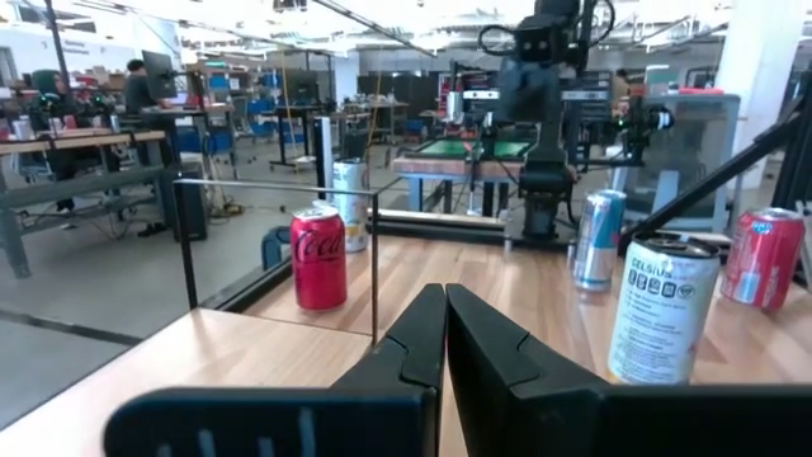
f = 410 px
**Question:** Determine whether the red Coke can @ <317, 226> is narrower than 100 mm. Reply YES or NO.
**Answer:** YES

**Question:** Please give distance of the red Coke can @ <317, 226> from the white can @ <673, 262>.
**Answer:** about 351 mm

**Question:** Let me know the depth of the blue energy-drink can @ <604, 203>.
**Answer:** about 541 mm

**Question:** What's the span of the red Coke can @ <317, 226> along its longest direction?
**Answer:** about 125 mm

